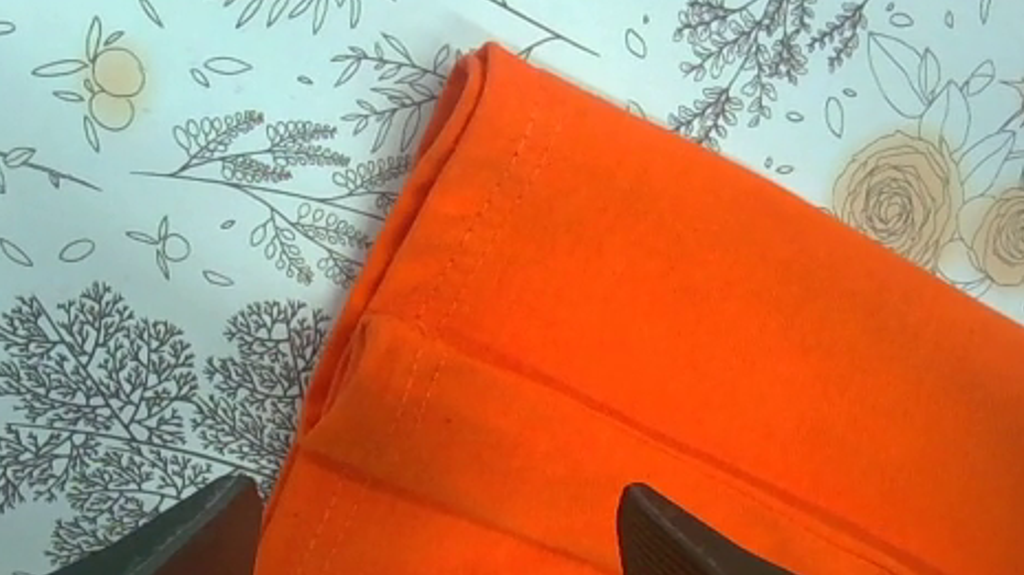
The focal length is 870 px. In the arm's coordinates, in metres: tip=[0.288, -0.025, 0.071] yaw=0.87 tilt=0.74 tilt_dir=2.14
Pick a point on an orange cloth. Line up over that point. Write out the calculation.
Orange cloth: pixel (591, 311)
Going straight down, the gripper lands at: (384, 446)
Error right in the picture ≈ 0.050 m
Error up in the picture ≈ 0.028 m
Picture right, in the arm's axes = (cos(yaw), sin(yaw)) = (cos(0.87), sin(0.87)) = (0.645, 0.764)
Picture up, in the arm's axes = (-sin(yaw), cos(yaw)) = (-0.764, 0.645)
Move = error right × picture right + error up × picture up = 0.050 × (0.645, 0.764) + 0.028 × (-0.764, 0.645) = (0.011, 0.056) m
New position = tip + move = (0.288, -0.025) + (0.011, 0.056) = (0.299, 0.031) m
Length of the move = √(0.011² + 0.056²) = 0.057 m
Lined up before moving (within 0.02 m)? 0.057 ≥ 0.02, so no
